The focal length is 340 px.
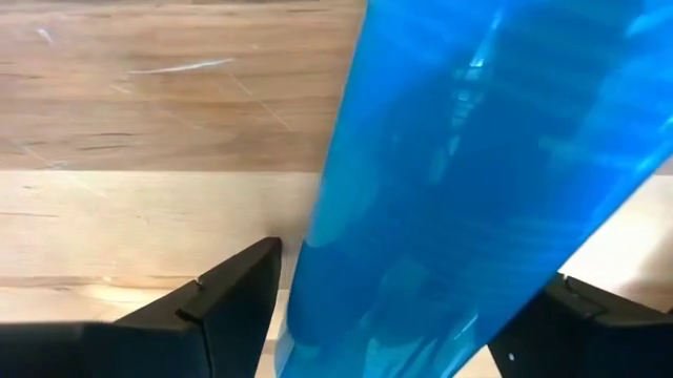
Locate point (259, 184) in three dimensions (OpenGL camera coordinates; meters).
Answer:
(-0.021, 0.002, -0.087)

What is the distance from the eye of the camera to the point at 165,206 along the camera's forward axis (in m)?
0.089

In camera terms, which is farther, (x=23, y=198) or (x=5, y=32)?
(x=23, y=198)

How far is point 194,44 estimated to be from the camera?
6.7cm

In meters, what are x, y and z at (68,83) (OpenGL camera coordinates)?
(-0.057, 0.022, -0.070)

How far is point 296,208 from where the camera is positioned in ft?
0.308

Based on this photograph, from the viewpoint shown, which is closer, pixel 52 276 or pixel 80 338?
pixel 80 338

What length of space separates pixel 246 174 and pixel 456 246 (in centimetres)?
5.2

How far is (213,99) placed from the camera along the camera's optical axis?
7.5 cm

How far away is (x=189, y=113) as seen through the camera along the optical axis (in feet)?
0.249

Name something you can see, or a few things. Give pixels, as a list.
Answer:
- blue canister (474, 180)

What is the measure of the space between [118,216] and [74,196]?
0.011 metres

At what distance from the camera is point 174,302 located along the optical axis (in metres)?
0.063

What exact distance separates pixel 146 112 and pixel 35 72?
0.070 feet

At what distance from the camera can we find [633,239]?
10.3 cm

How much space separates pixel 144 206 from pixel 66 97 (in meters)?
0.031

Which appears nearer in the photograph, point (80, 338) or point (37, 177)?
point (80, 338)

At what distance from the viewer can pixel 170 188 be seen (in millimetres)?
87
